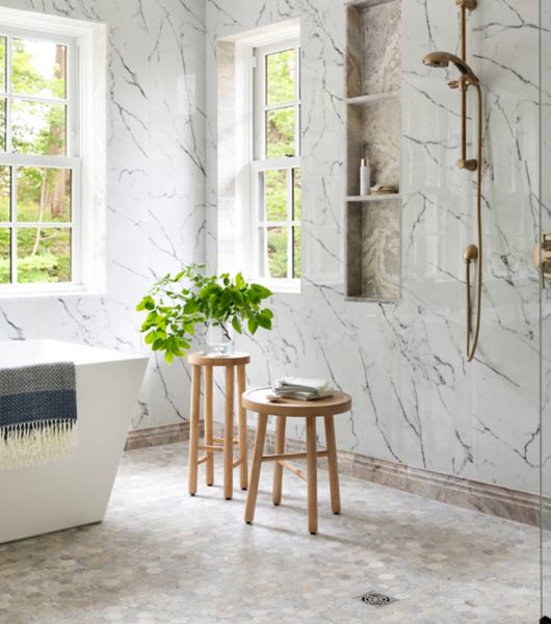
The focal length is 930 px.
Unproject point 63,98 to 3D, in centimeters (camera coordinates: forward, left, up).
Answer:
(514, 117, 119)

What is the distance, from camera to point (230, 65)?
5473mm

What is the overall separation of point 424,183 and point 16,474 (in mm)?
2202

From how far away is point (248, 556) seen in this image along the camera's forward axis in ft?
11.6

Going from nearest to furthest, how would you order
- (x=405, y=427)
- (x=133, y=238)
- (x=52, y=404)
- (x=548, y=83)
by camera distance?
1. (x=548, y=83)
2. (x=52, y=404)
3. (x=405, y=427)
4. (x=133, y=238)

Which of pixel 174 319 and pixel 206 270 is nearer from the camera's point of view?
pixel 174 319

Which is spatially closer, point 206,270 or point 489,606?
point 489,606

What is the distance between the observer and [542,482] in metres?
2.67

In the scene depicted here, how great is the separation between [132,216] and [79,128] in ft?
1.87

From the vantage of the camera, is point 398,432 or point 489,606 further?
point 398,432

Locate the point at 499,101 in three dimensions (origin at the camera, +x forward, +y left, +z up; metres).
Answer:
(3.96, -0.96, 0.90)

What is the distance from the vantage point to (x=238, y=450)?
16.7 ft

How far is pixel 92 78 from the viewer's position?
16.9 feet

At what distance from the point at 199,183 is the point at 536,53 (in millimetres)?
2332

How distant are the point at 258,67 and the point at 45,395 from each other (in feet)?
8.93

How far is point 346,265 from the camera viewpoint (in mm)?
4699

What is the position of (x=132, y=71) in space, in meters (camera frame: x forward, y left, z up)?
(5.18, 0.80, 1.34)

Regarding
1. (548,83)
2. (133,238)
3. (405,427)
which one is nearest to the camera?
(548,83)

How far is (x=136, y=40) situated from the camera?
518 centimetres

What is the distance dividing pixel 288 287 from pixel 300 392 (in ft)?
4.75

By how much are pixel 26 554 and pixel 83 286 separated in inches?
78.4

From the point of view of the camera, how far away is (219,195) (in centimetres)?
546

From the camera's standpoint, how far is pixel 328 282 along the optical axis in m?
4.81
